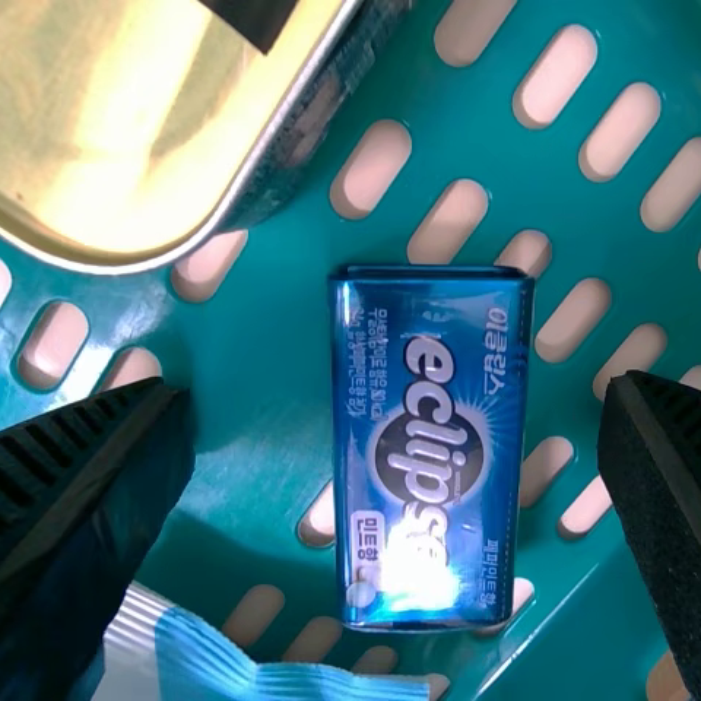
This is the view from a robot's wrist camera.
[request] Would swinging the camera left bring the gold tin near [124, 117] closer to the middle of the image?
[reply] yes
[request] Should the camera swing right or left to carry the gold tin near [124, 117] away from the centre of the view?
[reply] right
